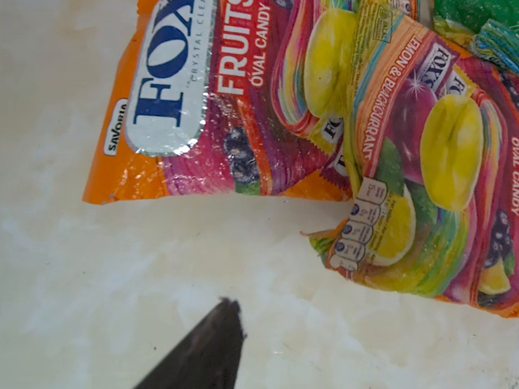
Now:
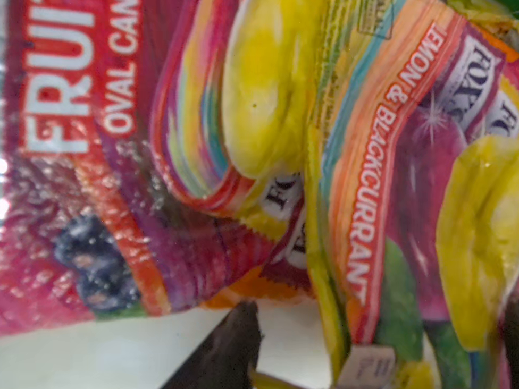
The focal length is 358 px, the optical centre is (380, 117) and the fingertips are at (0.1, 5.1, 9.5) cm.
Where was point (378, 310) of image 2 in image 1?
[377, 164]
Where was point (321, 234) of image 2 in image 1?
[355, 136]
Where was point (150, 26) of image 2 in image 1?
[272, 35]
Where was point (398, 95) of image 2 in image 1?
[395, 72]
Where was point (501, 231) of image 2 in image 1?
[462, 147]
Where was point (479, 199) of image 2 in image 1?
[448, 130]
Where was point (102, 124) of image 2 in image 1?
[250, 81]
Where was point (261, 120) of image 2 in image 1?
[323, 86]
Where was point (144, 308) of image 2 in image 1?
[259, 185]
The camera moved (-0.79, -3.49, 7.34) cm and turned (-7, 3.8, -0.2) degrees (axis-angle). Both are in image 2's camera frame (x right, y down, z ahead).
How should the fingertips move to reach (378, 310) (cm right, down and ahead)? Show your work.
Match in image 1: (377, 164)
Lens distortion: small
Corrected for the turn = (377, 164) rotated by (7, -3.8, 0.2) degrees = (353, 120)
Disparity in y = 120 − 310 = -190 px
Pixels from centre = 120 − 117 = 3 px
Depth = (focal length × move down − pixels from centre × move ahead) / disparity = (358 × (-3.49) − 3 × 7.34) / (-190) = (-1249.42 − 22.02) / (-190) = -1271.44 / (-190) = 6.7 cm
Right of the camera ≈ 0.0 cm
Down from the camera ≈ 3.4 cm
Offset = (right, down, depth) − fingertips = (0.0, 3.4, 6.7) − (0.1, 5.1, 9.5) = (-0.1, -1.7, -2.8) cm
Would closing now pinch that exact spot? no
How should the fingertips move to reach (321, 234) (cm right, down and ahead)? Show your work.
Match in image 1: (355, 136)
Lens distortion: small
Corrected for the turn = (355, 136) rotated by (7, -3.8, 0.2) degrees = (331, 92)
Disparity in y = 92 − 234 = -142 px
Pixels from centre = 92 − 117 = -25 px
Depth = (focal length × move down − pixels from centre × move ahead) / disparity = (358 × (-3.49) − (-25) × 7.34) / (-142) = (-1249.42 − (-183.5)) / (-142) = -1065.92 / (-142) = 7.5 cm
Right of the camera ≈ -1.2 cm
Down from the camera ≈ 2.3 cm
Offset = (right, down, depth) − fingertips = (-1.2, 2.3, 7.5) − (0.1, 5.1, 9.5) = (-1.3, -2.8, -2.0) cm
Would closing now pinch that exact spot? no
